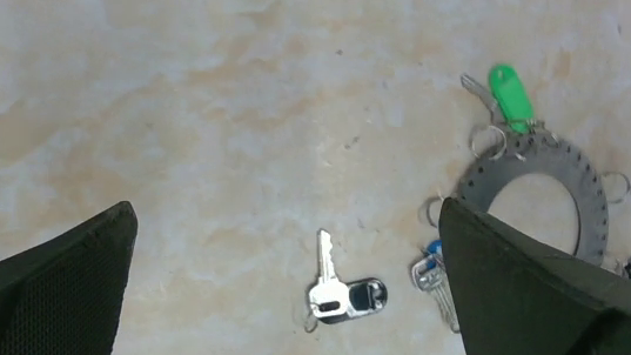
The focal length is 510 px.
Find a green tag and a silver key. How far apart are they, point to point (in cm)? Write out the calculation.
Green tag: pixel (504, 81), depth ≈ 33.6 cm
Silver key: pixel (328, 293), depth ≈ 31.1 cm
Difference across the image ≈ 17.9 cm
Depth difference = 33.6 - 31.1 = 2.5 cm
Total distance = sqrt(difference across the image^2 + depth difference^2) = sqrt(17.9^2 + 2.5^2) = 18.1 cm
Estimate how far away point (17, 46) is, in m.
0.26
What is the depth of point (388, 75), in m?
0.32
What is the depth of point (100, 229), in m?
0.12
